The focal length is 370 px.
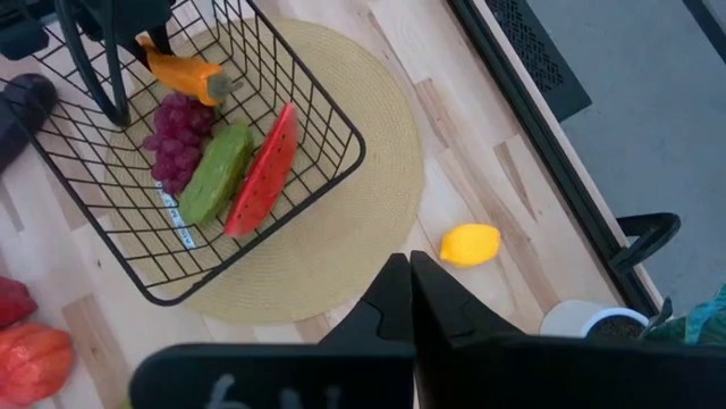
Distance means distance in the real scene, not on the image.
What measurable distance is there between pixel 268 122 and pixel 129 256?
22.2 centimetres

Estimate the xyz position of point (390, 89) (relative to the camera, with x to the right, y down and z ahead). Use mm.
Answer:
(29, -144, 456)

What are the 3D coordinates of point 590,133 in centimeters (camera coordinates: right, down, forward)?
(87.0, -27.8, 141.4)

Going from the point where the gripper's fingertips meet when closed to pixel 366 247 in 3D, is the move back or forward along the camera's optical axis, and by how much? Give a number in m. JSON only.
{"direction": "forward", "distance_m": 0.322}

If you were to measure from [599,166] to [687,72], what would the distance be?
1.876ft

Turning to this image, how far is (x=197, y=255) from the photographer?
16.51 inches

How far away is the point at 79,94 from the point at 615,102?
1.689 m

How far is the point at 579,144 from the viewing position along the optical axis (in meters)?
1.405

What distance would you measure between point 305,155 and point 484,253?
236 millimetres

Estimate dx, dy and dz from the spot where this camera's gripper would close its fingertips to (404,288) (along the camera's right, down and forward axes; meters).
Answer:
(-0.002, 0.000, -0.029)

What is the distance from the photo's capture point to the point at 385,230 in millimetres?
435

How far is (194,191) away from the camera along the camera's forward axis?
38.9 centimetres

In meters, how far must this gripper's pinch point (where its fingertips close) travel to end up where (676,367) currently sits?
0.078

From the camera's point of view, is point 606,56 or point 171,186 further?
point 606,56

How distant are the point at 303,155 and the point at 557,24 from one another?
1.488 metres

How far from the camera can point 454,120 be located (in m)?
0.457

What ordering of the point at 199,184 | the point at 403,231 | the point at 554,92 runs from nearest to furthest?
the point at 199,184
the point at 403,231
the point at 554,92

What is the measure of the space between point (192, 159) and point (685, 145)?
70.39 inches

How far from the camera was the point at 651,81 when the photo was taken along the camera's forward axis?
145.8 cm

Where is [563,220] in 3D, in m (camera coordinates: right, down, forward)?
(0.242, 0.020, 0.449)

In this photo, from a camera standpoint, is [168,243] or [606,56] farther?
[606,56]

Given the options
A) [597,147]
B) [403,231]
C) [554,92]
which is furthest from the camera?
[597,147]

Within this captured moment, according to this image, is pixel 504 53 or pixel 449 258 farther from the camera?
pixel 504 53

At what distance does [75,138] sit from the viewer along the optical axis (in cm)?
38.8

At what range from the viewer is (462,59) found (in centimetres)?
46.8

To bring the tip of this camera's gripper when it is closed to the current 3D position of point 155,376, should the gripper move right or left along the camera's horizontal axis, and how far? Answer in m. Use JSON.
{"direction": "left", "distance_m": 0.030}

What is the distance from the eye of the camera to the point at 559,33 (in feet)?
4.794
